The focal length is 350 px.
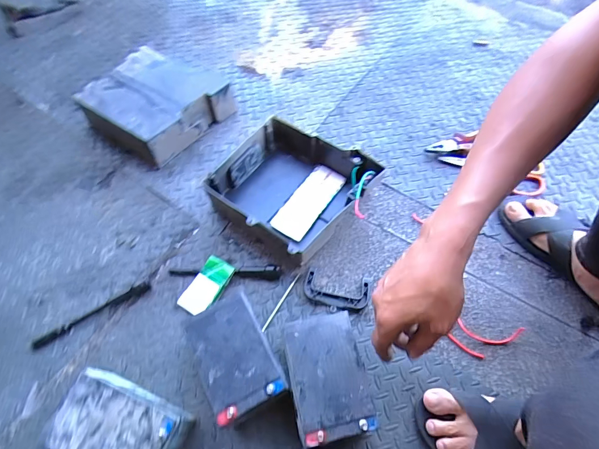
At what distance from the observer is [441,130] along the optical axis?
765 millimetres

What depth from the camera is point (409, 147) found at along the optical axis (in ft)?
2.462

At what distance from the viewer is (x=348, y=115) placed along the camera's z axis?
31.71 inches

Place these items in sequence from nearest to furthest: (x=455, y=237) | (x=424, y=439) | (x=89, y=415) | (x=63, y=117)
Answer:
1. (x=455, y=237)
2. (x=89, y=415)
3. (x=424, y=439)
4. (x=63, y=117)

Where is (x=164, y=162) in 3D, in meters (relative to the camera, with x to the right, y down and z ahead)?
(-0.292, -0.133, 0.754)

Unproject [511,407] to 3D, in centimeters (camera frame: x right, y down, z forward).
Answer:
(28.7, 24.8, 47.9)

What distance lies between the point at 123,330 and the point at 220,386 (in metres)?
0.237

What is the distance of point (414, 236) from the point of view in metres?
0.659

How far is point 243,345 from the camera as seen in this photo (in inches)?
18.85

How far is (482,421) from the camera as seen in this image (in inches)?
18.32

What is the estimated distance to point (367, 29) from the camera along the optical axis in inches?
37.62

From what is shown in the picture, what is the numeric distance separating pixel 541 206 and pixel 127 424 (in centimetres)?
73.5

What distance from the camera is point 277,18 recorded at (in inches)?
40.63

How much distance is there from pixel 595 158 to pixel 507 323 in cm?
39.3

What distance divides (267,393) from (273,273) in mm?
223

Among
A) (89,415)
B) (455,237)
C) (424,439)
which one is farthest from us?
(424,439)

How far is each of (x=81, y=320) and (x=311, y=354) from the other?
1.323 feet

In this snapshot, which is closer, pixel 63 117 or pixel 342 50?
pixel 63 117

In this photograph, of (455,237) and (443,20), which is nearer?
(455,237)

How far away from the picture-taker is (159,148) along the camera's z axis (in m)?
0.716

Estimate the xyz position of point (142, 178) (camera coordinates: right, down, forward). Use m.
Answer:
(-0.334, -0.098, 0.739)

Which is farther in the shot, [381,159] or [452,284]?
[381,159]

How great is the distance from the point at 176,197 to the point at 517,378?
677 millimetres
